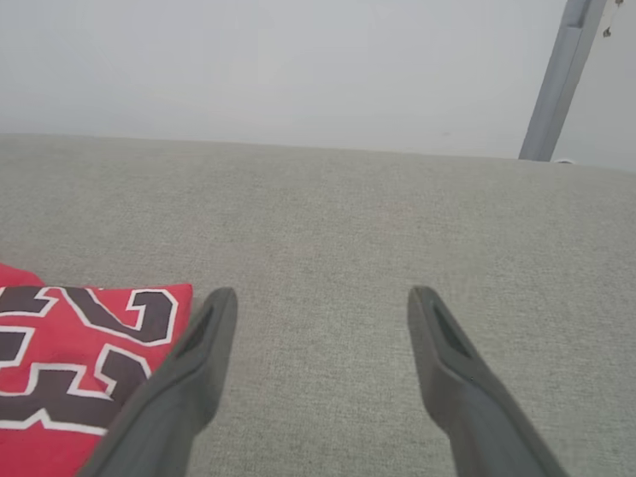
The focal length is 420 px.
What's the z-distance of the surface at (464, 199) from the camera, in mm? Estimated at 338 mm.
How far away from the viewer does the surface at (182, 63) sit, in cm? It's about 54.9 cm away.
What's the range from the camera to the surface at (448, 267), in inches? Maybe 10.7 in.
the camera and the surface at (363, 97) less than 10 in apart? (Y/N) N
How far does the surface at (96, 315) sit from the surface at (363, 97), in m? I get 0.464 m.
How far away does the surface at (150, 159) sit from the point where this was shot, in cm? Maybe 39.5 cm.
